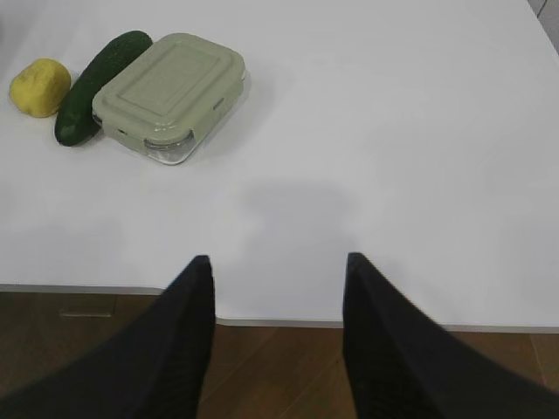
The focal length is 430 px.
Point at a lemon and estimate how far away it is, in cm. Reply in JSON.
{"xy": [39, 87], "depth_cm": 43.0}
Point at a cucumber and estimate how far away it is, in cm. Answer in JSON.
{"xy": [76, 127], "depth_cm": 41.6}
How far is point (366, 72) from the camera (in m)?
0.505
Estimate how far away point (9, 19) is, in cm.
55.4
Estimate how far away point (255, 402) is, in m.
1.104
